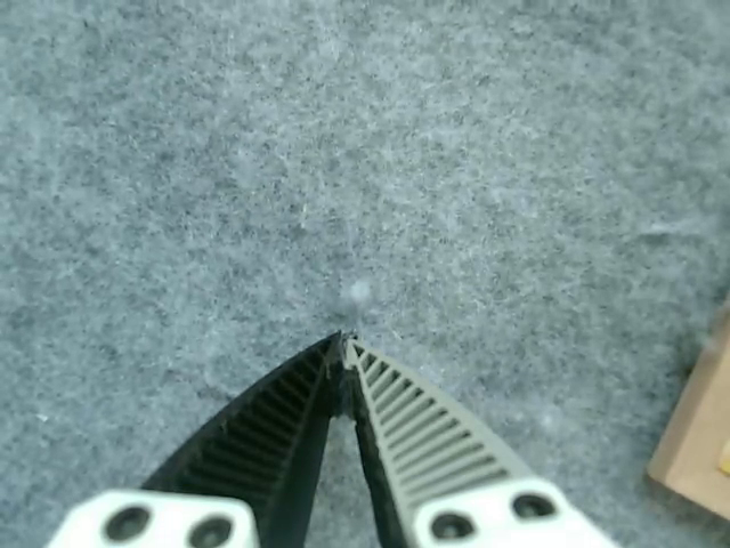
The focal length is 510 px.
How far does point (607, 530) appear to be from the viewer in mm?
130

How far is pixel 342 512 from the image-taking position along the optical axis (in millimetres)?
130

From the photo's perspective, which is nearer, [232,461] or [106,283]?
[232,461]

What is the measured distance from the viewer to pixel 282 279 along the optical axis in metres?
0.135

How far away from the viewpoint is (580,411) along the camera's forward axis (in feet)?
0.435

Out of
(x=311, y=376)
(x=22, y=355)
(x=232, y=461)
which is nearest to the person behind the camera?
(x=232, y=461)

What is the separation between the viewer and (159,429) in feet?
0.434

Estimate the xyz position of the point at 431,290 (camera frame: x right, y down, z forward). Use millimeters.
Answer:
(18, 4, 135)

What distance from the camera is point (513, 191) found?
136 mm

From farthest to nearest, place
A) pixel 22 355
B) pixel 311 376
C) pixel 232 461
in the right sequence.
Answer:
pixel 22 355 → pixel 311 376 → pixel 232 461

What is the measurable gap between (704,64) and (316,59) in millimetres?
104

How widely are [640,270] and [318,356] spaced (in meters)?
0.086

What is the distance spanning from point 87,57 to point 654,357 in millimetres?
171

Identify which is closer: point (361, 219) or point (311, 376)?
point (311, 376)

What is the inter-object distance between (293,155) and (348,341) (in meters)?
0.052

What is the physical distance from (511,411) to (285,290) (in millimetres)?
66

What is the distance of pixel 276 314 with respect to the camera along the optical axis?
0.134 meters

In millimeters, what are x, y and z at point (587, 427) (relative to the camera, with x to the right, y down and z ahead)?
(57, 39, 132)

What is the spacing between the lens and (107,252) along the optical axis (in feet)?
0.451

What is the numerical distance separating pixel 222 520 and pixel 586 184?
0.383 feet

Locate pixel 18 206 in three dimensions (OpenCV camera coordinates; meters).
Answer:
(-0.093, -0.019, 0.139)

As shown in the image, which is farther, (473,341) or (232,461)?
(473,341)

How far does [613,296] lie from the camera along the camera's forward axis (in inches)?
5.29
